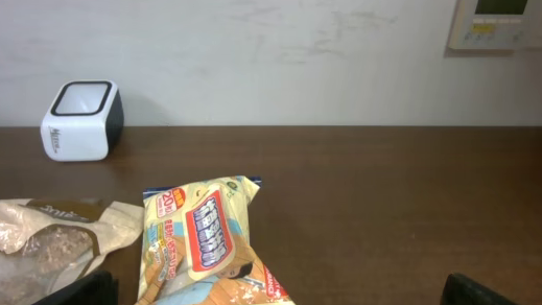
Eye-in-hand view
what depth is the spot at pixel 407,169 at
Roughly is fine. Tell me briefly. The spot at pixel 407,169 sits 0.50 metres from the camera.
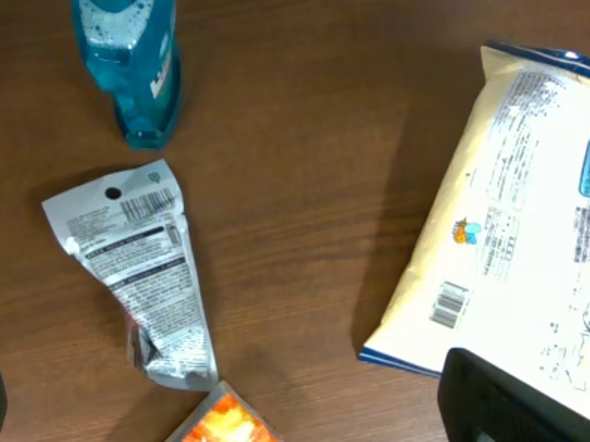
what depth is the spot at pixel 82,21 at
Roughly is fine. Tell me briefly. The spot at pixel 82,21 sits 0.17 metres from the camera.
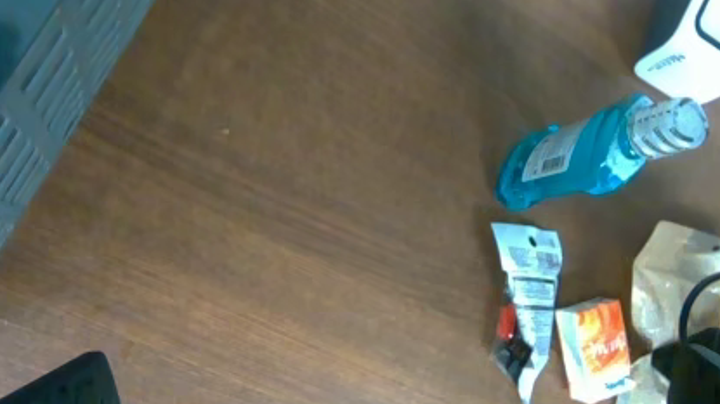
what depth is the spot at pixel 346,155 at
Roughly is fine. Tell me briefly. The spot at pixel 346,155 sits 0.43 metres from the camera.
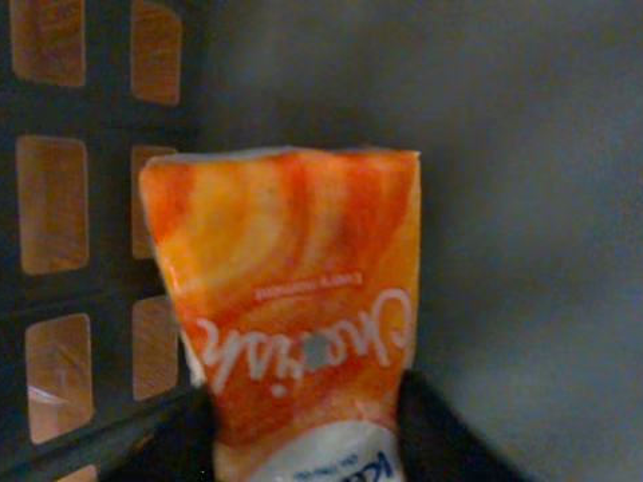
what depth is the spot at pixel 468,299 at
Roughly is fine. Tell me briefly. The spot at pixel 468,299 sits 0.10 metres from the camera.
